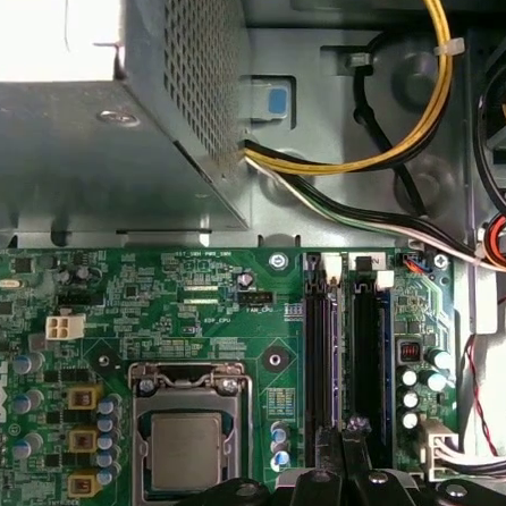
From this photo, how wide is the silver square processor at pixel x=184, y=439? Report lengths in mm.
approximately 30 mm
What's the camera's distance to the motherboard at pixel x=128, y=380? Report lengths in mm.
approximately 193 mm
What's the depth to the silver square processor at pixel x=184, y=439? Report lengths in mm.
approximately 190 mm
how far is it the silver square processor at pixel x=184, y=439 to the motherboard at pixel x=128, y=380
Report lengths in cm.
approximately 3.5 cm
